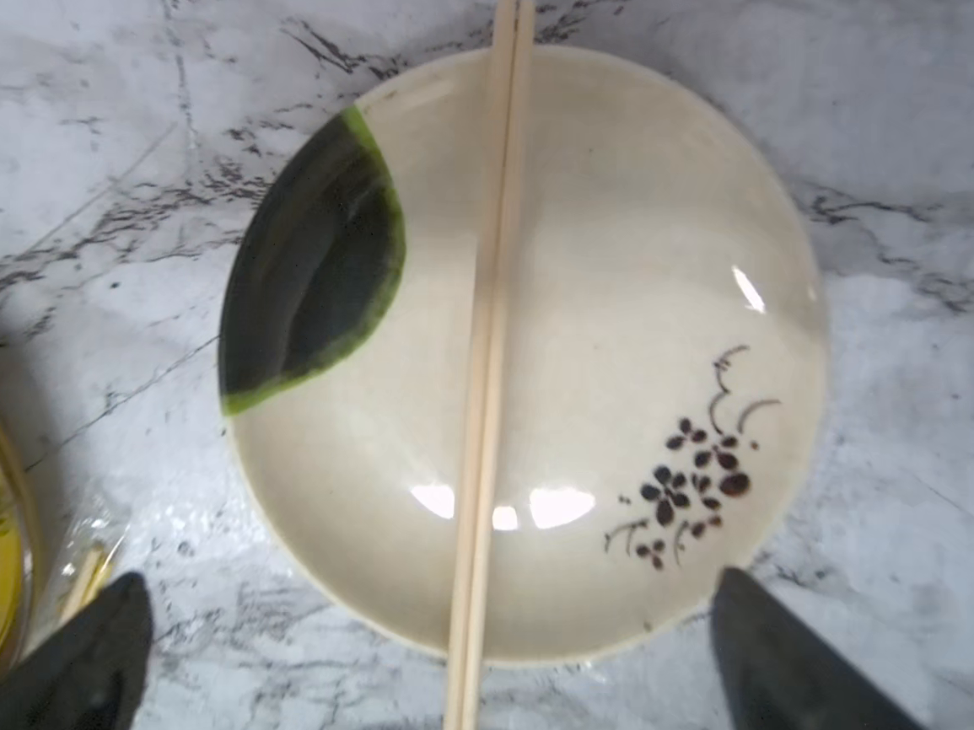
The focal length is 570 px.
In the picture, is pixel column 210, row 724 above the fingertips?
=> No.
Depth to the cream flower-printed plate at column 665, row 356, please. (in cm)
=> Around 15.5 cm.
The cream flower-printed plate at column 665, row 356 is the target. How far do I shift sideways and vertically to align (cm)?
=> Adjust 6.2 cm to the right and 0.3 cm up.
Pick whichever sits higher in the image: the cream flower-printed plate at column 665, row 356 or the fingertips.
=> The cream flower-printed plate at column 665, row 356 is higher in the image.
